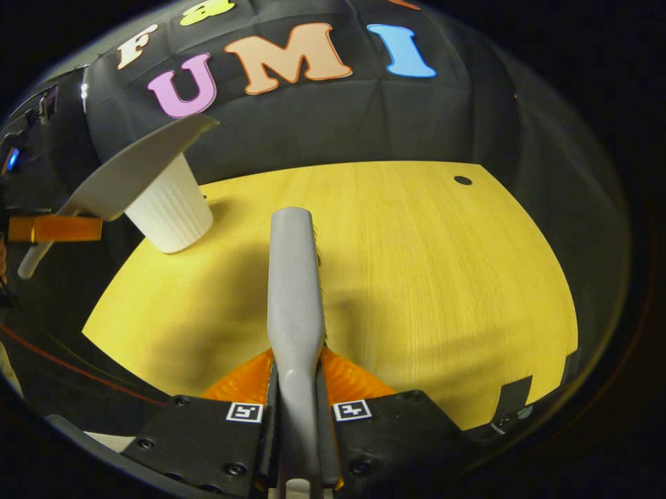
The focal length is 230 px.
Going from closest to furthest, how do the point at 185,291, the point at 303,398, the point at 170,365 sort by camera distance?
the point at 303,398 → the point at 170,365 → the point at 185,291

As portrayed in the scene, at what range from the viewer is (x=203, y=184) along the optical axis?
58.9 centimetres

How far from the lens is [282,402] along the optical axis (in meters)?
0.081

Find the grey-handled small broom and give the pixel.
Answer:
[294, 277]

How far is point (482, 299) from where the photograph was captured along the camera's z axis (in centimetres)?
23.5

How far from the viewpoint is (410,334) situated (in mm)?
219

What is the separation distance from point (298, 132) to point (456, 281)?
512mm

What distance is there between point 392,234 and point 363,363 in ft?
0.697

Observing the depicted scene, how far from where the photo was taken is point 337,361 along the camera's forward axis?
111 millimetres

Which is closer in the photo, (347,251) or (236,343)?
(236,343)

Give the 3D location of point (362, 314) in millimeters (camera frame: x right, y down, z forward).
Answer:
(35, 83, 244)

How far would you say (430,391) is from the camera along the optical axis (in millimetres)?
165

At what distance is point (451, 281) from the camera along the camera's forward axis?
261 millimetres

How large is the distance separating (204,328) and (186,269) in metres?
0.141

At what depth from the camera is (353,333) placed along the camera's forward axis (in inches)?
8.95

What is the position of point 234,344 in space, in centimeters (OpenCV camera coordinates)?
(-11.1, 12.6, 22.0)

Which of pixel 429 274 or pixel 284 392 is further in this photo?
pixel 429 274

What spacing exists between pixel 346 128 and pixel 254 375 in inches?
23.10
